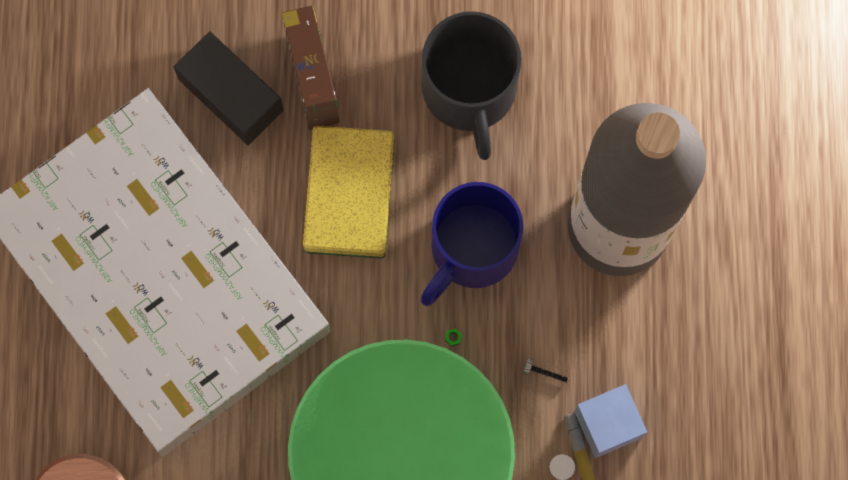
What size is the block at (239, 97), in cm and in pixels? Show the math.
Actual span ~ 9.1 cm
Opposite edges: (190, 51), (268, 125)
Apparent span = sqrt((268 - 190)**2 + (125 - 51)**2) = 108 px
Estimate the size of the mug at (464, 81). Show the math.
Actual span ~ 10.2 cm
Opposite edges: (446, 124), (493, 16)
Apparent span = sqrt((493 - 446)**2 + (124 - 16)**2) = 118 px
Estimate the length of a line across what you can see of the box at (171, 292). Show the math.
Actual span ~ 25.9 cm
Opposite edges: (64, 148), (247, 393)
Apparent span = sqrt((247 - 64)**2 + (393 - 148)**2) = 306 px
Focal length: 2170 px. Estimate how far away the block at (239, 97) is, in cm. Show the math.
Depth = focal length * actual span / apparent span = 2170 * 9.1 / 108 = 182.8 cm
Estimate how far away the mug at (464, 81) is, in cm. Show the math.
Depth = focal length * actual span / apparent span = 2170 * 10.2 / 118 = 187.6 cm
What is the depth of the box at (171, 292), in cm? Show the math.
Depth = focal length * actual span / apparent span = 2170 * 25.9 / 306 = 183.7 cm
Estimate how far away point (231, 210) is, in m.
1.815
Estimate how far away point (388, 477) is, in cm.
180.5
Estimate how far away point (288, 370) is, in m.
1.828
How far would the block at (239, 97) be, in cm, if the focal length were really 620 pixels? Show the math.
Depth = focal length * actual span / apparent span = 620 * 9.1 / 108 = 52.2 cm
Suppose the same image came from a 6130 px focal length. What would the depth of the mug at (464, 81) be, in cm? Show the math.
Depth = focal length * actual span / apparent span = 6130 * 10.2 / 118 = 529.9 cm
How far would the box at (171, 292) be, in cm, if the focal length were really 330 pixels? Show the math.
Depth = focal length * actual span / apparent span = 330 * 25.9 / 306 = 27.9 cm
